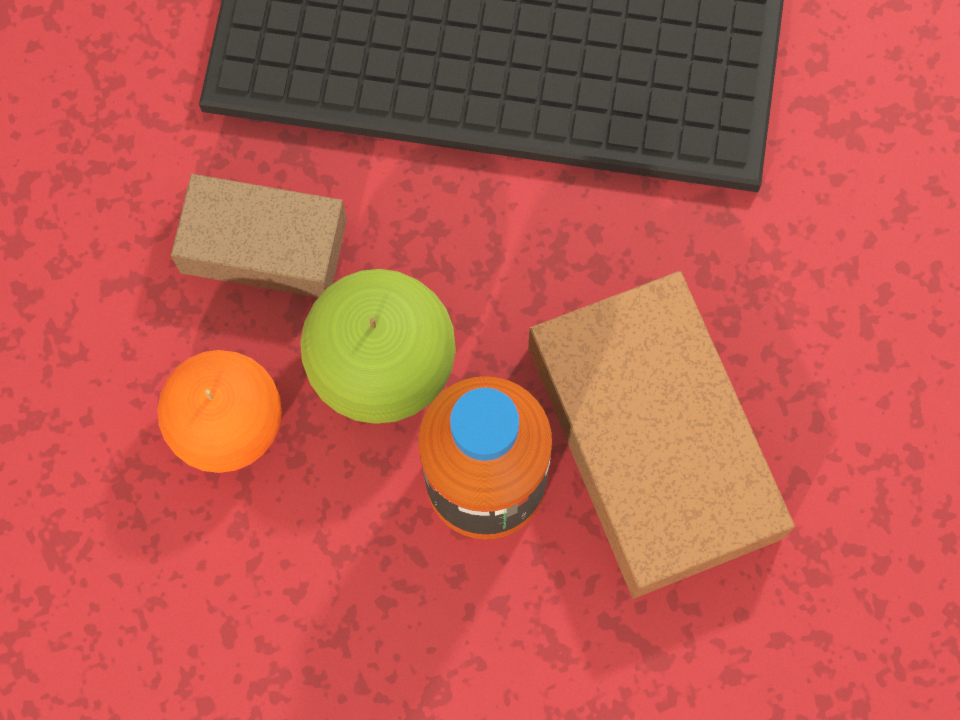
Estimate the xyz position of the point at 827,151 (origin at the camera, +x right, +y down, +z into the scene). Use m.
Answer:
(0.186, -0.111, 0.918)

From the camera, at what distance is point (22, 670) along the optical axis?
84.8 cm

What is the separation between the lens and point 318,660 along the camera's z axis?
2.783ft

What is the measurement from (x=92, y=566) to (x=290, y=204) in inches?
8.21

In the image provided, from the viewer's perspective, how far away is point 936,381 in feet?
2.90

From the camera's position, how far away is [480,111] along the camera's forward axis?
0.91 meters

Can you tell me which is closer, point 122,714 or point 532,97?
point 122,714

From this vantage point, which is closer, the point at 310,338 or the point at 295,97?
the point at 310,338

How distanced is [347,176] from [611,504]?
232 millimetres

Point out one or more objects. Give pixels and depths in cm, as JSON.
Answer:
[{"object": "box", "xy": [658, 434], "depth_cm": 83.8}]

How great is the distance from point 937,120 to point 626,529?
0.29 metres

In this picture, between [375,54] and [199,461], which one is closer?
[199,461]

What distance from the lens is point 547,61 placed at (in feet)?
3.01

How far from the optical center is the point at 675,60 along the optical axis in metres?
0.91

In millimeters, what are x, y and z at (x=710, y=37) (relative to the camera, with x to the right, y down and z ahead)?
(123, -172, 918)

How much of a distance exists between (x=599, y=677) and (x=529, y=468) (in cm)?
13.4

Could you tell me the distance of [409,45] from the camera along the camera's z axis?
3.011ft

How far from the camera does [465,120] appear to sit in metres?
0.91
